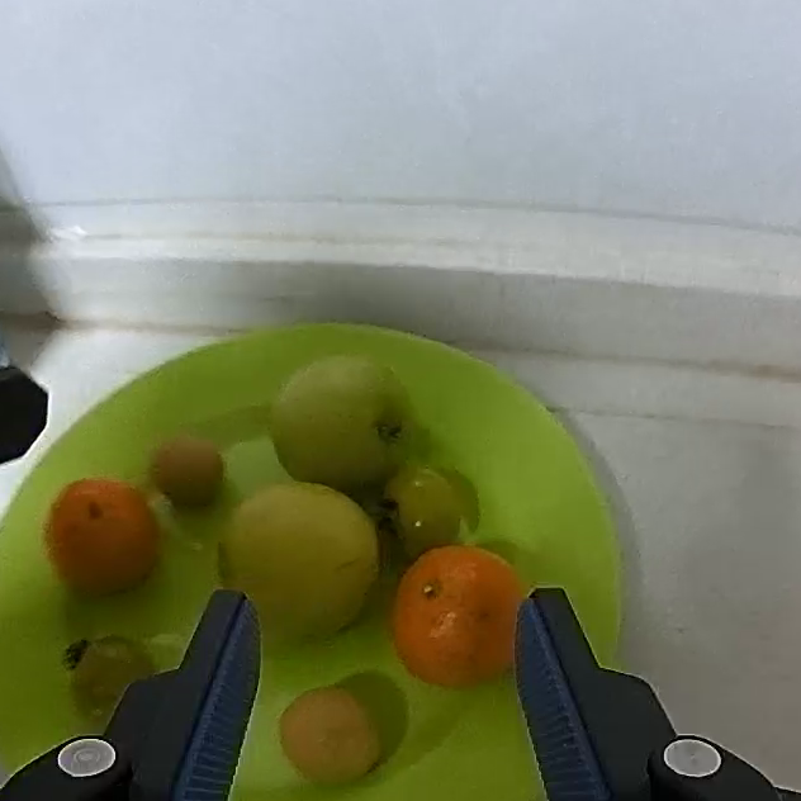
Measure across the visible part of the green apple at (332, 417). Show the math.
Physical size ≈ 4.6 cm
Edge pixels: (272, 404), (406, 435)
Size in the image = √((406 − 272)² + (435 − 404)²) = 138 px
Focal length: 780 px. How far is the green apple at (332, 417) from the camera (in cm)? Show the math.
Distance from the camera = focal length × physical size / size in the image = 780 × 4.6 / 138 = 26.0 cm
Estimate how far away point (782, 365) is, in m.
0.29
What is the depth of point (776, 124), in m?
0.23
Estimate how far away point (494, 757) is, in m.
0.20
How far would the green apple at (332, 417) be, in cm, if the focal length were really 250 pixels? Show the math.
Distance from the camera = focal length × physical size / size in the image = 250 × 4.6 / 138 = 8.3 cm
